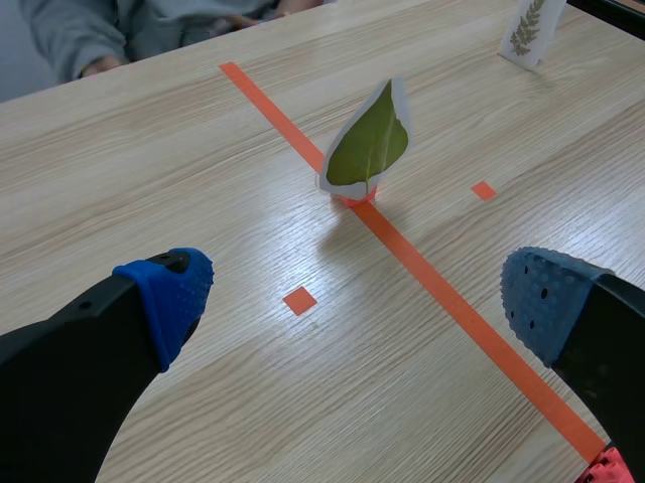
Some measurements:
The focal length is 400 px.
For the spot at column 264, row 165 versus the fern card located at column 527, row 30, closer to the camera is the spot at column 264, row 165.
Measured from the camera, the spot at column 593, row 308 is 82 millimeters away.
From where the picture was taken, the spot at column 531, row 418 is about 278 millimeters away.
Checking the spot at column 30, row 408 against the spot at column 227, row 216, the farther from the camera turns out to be the spot at column 227, row 216.
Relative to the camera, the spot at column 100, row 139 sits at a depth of 409 millimeters.
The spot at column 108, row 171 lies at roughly 386 millimeters from the camera.
